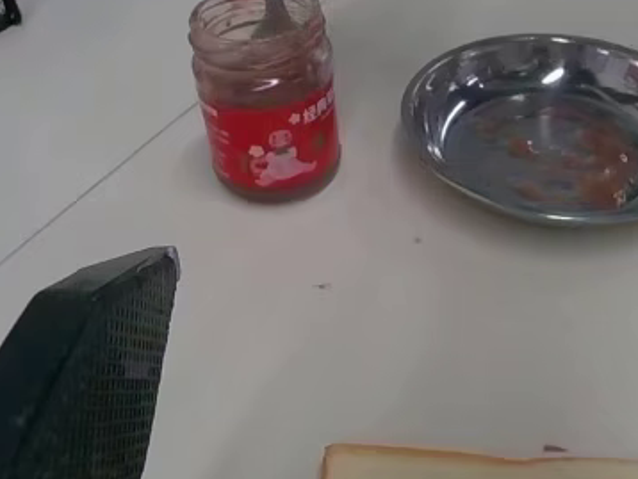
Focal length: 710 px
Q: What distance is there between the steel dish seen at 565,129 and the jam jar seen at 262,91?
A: 151 millimetres.
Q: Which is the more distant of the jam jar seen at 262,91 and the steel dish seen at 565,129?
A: The steel dish.
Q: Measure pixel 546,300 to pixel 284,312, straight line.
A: 98 millimetres.
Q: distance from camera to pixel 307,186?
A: 307 millimetres.
